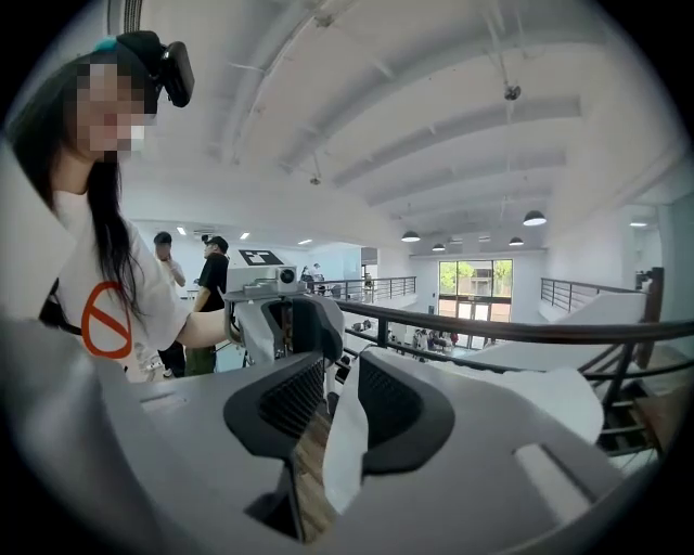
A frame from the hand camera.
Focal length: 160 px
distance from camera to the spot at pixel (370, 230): 548 cm
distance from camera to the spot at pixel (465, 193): 370 cm
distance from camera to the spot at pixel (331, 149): 286 cm
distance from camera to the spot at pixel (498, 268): 524 cm
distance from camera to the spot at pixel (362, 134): 250 cm
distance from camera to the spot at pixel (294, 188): 367 cm
